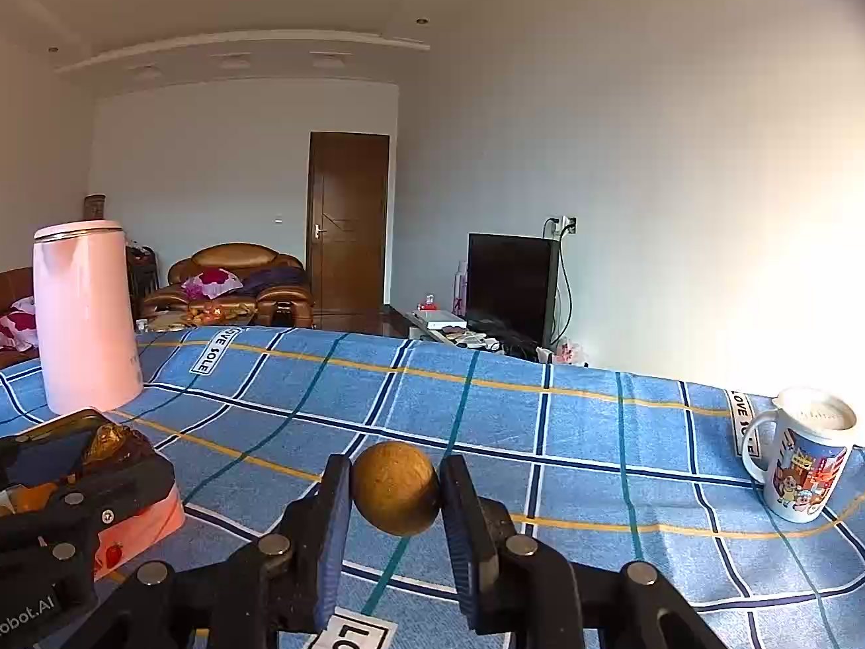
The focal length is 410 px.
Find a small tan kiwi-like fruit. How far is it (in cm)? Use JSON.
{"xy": [396, 489], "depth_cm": 10.7}
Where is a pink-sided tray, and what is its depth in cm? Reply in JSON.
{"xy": [160, 519], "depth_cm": 21.6}
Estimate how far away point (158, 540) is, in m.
0.213
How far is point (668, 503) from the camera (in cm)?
26.0
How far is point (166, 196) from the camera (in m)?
3.561
